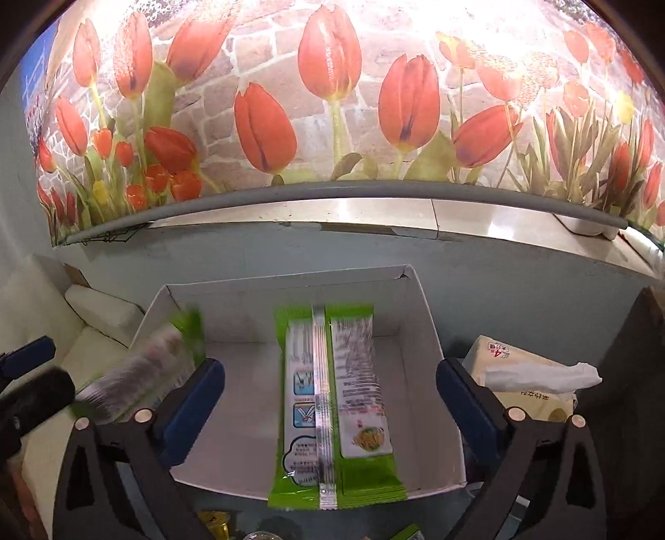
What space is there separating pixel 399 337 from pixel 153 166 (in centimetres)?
38.9

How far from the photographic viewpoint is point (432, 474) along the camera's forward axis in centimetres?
16.5

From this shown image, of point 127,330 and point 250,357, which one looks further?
point 127,330

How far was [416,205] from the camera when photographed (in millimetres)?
314

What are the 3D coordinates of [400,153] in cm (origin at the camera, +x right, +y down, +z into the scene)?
(7.2, -13.2, 22.0)

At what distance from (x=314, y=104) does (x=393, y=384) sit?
0.303 meters

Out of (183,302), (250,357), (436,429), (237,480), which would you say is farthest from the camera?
(250,357)

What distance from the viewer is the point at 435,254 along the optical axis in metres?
0.290

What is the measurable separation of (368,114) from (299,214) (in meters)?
0.161

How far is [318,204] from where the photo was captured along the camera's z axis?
33.6cm

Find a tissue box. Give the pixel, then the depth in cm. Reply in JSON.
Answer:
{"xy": [528, 374], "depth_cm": 16.7}

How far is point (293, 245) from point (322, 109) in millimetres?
183

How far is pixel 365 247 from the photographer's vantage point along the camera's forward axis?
1.022ft

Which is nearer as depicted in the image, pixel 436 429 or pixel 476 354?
pixel 436 429

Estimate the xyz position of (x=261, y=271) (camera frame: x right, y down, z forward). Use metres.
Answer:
(-0.102, -0.023, 0.387)

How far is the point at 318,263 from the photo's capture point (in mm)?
347

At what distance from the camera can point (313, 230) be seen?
314mm

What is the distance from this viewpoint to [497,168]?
205 millimetres
